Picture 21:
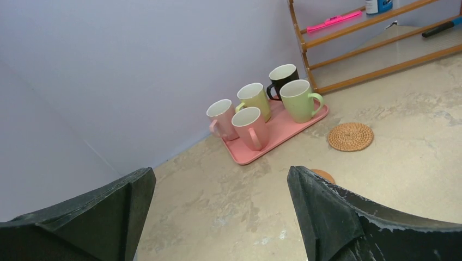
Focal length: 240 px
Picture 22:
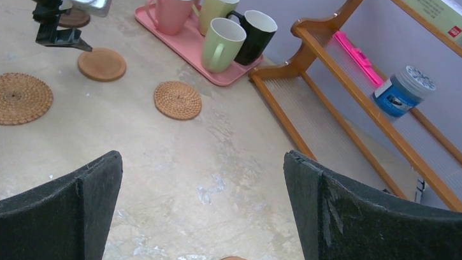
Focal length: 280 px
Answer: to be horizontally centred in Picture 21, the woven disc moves left.
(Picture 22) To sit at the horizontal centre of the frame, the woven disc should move right.
